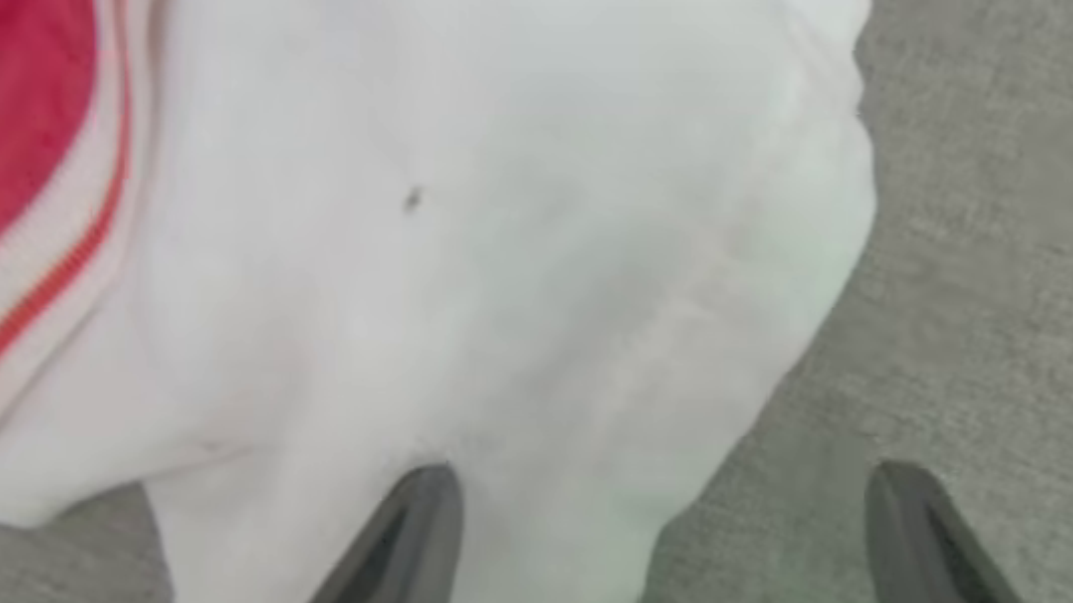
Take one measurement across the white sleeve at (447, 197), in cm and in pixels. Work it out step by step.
Real size ≈ 7.6 cm
Opposite edges: (160, 52), (786, 368)
Size in the image = sqrt((786 - 160)^2 + (368 - 52)^2) = 701 px
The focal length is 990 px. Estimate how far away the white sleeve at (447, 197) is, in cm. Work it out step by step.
Depth = focal length * real size / size in the image = 990 * 7.6 / 701 = 10.7 cm
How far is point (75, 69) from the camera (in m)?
0.135
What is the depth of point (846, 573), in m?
0.142
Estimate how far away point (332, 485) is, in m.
0.106
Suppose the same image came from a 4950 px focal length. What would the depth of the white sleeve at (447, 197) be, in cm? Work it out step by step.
Depth = focal length * real size / size in the image = 4950 * 7.6 / 701 = 53.7 cm
